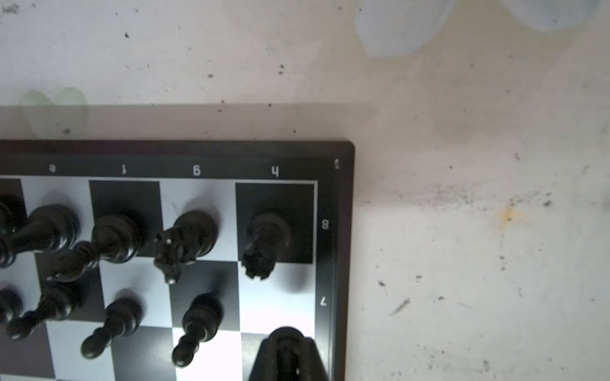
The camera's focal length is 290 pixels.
1. How far would I have to move to get from the spot at pixel x=478, y=289 to the spot at pixel x=384, y=39 in a straight line in cm? No need to be exact. Answer in JSON.
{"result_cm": 11}
2. Camera distance of the spot at pixel x=503, y=205 in cm? No need to be exact. Answer in JSON.
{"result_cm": 13}
3. Give me the range from the camera to the spot at pixel x=384, y=39. (in cm) No need to be exact. Answer in JSON.
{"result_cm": 12}
